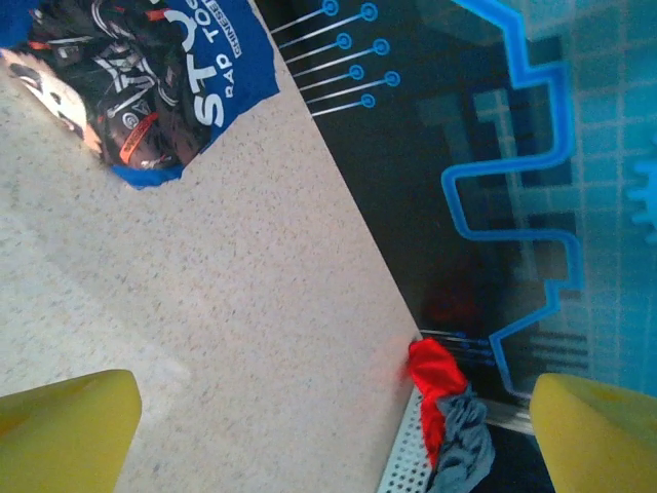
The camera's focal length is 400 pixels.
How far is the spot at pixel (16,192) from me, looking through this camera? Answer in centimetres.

26.8 centimetres

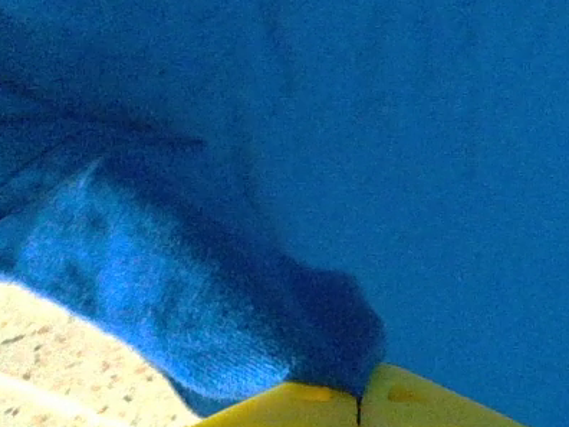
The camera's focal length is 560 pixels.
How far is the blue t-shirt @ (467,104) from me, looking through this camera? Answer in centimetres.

25.4 centimetres

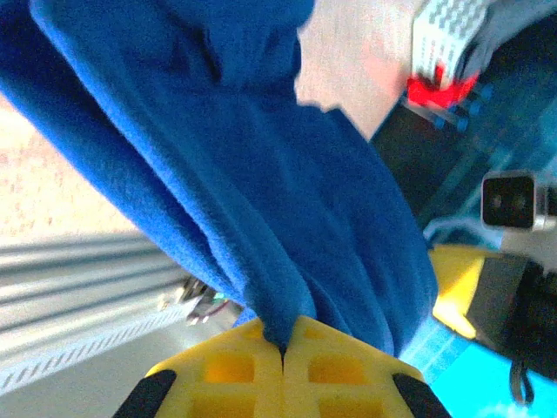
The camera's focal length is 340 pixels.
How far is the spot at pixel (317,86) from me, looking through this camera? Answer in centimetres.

38.4 centimetres

